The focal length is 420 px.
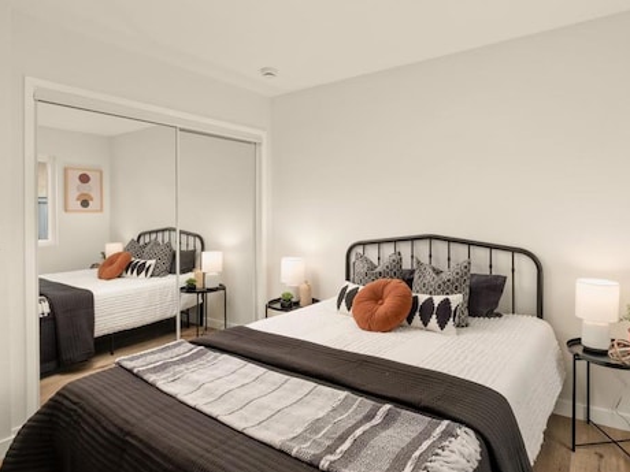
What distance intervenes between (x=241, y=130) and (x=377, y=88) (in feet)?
4.28

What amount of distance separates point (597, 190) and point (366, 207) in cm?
168

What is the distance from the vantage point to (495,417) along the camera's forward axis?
1470mm

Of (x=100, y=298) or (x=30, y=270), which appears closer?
(x=30, y=270)

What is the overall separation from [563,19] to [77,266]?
349 cm

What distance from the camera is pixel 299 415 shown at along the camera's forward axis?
1510 mm

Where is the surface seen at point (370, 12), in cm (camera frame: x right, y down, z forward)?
(33, -131, 236)

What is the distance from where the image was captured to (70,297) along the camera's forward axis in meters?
2.83

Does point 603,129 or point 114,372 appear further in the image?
point 603,129

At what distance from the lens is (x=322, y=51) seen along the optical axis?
295 centimetres

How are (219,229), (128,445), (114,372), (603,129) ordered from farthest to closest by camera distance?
(219,229) > (603,129) > (114,372) > (128,445)

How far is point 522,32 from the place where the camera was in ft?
8.35

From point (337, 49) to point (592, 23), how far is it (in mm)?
1638

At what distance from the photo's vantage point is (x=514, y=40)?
2663 mm

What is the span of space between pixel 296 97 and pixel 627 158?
8.92ft

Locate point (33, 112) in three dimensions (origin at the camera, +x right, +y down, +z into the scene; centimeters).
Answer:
(-162, -72, 251)

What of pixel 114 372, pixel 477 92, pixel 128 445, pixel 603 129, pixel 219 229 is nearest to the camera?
pixel 128 445

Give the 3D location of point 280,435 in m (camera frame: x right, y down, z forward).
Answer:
(-0.11, 0.64, 1.39)

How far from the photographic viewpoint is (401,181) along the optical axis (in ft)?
10.7

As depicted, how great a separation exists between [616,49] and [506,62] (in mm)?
642

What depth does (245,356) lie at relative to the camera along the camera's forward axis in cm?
210

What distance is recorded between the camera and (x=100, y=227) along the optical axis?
120 inches
